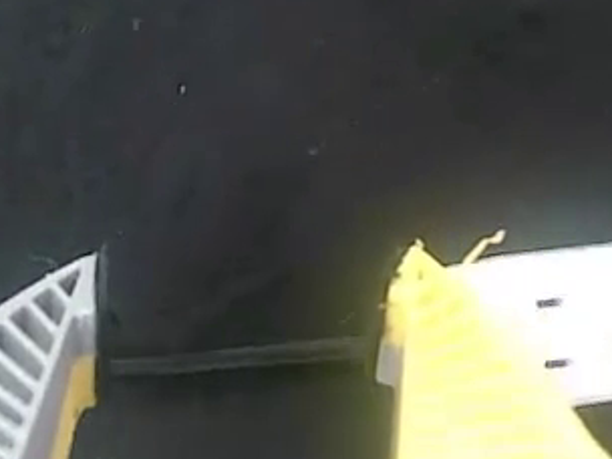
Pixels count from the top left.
Looking through the camera, the surface at 188,393 is about 18.8 cm away.
Relative to the camera, the surface at 457,61 sits at a depth of 21.3 cm.
Seen from the camera, the surface at 147,391 lies at a depth of 18.6 cm.
Along the camera's viewing axis, the surface at 558,437 is 9.3 cm out.
The surface at 154,250 is at a depth of 18.9 cm.
The surface at 93,37 appears at a camera distance of 19.1 cm.
